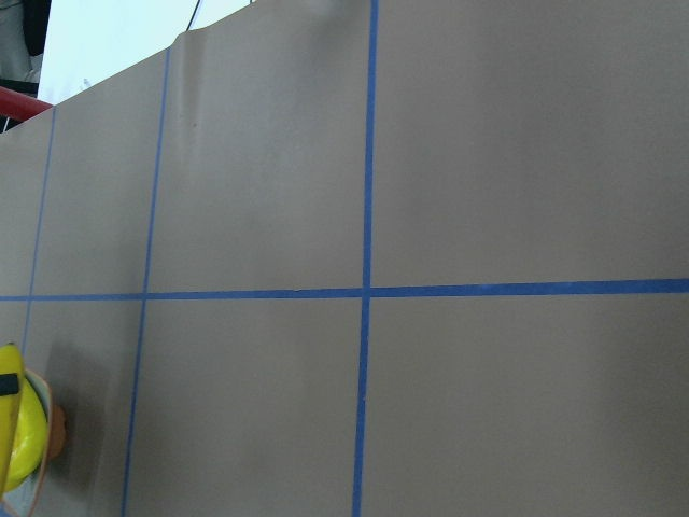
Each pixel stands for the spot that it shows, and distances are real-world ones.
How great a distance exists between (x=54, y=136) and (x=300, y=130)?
0.687 metres

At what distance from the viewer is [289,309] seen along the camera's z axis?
56.6 cm

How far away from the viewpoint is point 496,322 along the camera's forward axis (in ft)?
1.385

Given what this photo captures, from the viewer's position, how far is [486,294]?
1.415ft

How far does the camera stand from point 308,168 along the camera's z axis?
577mm

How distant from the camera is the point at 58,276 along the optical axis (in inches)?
36.06

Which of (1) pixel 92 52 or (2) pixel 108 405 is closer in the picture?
(2) pixel 108 405

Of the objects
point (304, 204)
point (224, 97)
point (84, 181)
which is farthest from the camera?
point (84, 181)

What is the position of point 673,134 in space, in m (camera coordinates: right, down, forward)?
(0.241, -0.090, 0.363)

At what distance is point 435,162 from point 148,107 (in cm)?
54.4

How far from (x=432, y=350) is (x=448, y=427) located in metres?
0.067

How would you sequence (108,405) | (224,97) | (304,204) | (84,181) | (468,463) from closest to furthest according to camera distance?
(468,463)
(304,204)
(224,97)
(108,405)
(84,181)

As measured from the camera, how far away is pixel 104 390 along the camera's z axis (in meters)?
0.769

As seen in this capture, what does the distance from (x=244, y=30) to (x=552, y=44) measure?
0.426 meters

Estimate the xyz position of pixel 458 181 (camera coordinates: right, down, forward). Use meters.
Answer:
(0.105, -0.070, 0.462)

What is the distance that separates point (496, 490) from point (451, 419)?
0.065 m

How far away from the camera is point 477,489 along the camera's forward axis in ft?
1.355

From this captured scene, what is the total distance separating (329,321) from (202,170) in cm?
31.2

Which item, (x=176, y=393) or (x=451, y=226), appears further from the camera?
(x=176, y=393)

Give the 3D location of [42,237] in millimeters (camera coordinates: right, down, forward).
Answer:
(-597, -38, 979)

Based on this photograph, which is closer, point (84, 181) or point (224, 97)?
point (224, 97)

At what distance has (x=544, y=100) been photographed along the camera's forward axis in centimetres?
42.4

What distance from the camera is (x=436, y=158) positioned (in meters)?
0.478
